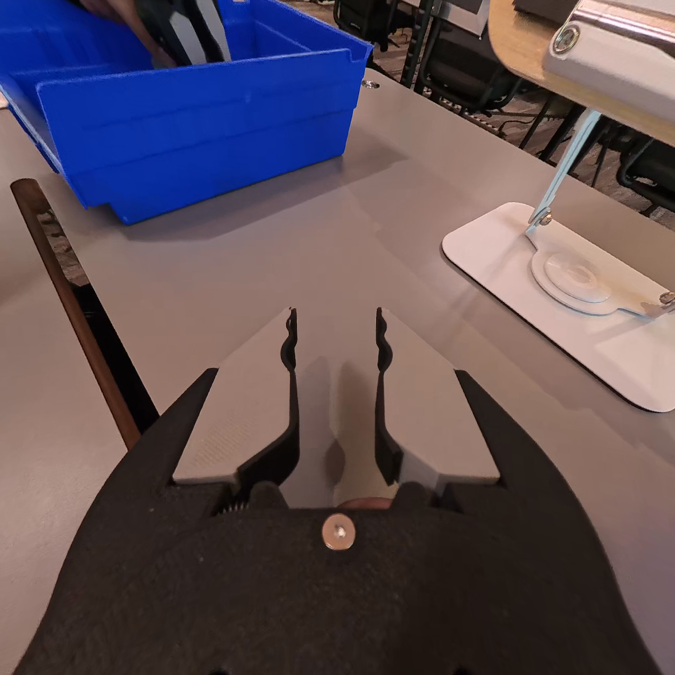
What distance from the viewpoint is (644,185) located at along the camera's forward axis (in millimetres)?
1271

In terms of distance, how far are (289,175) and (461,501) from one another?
1.160 feet

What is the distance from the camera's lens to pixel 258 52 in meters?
0.382

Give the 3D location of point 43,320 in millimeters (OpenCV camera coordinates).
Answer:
(-199, -11, 192)

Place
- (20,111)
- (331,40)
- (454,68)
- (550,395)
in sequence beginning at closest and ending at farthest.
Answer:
1. (550,395)
2. (20,111)
3. (331,40)
4. (454,68)

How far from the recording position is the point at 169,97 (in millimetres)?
199

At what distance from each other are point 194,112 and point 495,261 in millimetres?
290

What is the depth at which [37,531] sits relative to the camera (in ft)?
0.441

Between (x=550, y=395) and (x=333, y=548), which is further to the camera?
(x=550, y=395)

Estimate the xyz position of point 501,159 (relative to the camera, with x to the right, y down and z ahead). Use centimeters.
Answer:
(23.9, -26.0, 41.3)

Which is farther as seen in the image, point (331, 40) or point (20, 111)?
point (331, 40)

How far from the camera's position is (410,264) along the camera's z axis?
26.8cm

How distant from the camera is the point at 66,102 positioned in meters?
0.169

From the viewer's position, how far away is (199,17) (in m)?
0.264

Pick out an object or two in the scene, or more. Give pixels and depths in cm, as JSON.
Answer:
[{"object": "bare grey table", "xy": [255, 274], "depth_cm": 23.8}]

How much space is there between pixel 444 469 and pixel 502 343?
200mm

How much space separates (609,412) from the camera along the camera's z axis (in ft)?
0.679

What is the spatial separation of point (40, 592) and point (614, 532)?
0.293 metres
